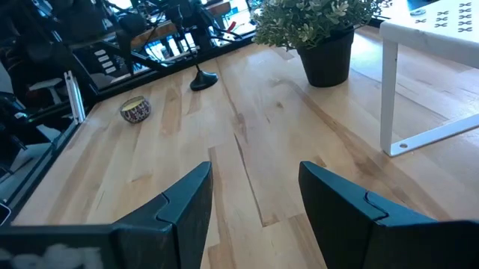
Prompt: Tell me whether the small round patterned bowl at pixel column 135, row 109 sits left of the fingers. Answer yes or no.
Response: Yes

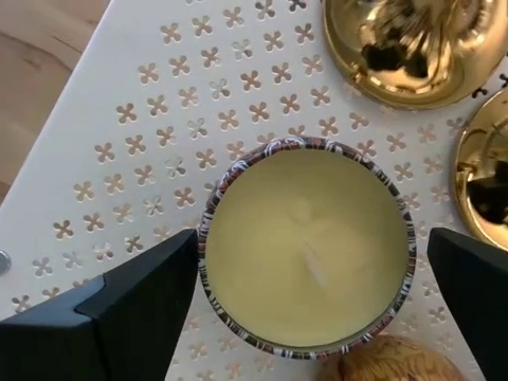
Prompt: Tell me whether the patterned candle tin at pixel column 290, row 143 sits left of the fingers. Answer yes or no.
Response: Yes

